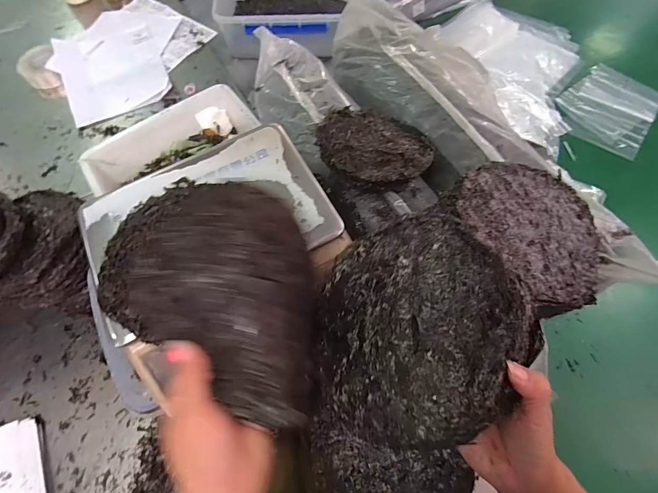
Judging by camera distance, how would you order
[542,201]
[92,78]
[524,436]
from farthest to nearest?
1. [92,78]
2. [542,201]
3. [524,436]

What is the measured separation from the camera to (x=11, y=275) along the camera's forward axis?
60.4 cm

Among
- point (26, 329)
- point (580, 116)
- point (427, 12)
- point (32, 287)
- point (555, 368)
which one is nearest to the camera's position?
point (32, 287)

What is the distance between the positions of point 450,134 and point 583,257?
323 millimetres

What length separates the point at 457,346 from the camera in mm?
295

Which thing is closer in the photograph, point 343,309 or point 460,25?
point 343,309

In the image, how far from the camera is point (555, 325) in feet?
4.299

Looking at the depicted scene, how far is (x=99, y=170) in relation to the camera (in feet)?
2.571

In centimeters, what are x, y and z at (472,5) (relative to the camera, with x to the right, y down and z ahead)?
(80.3, -135.1, 200.9)

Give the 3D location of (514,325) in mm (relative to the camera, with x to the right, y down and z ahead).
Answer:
(142, 60, 275)

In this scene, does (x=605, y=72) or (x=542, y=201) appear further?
(x=605, y=72)

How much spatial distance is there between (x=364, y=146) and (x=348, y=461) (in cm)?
48.5

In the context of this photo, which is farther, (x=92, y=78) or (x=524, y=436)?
(x=92, y=78)

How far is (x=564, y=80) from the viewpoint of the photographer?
1.863 metres

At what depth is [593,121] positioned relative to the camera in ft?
5.513

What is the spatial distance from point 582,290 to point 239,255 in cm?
40.5

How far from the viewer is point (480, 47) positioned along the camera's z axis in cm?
199.7

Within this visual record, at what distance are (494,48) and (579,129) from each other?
26.57 inches

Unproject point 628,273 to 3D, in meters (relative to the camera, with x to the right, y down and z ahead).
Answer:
(0.434, 0.039, 0.521)

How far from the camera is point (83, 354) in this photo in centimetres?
70.0

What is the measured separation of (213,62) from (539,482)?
1157 millimetres

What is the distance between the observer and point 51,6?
1.172 meters

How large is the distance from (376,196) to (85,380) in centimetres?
64.2
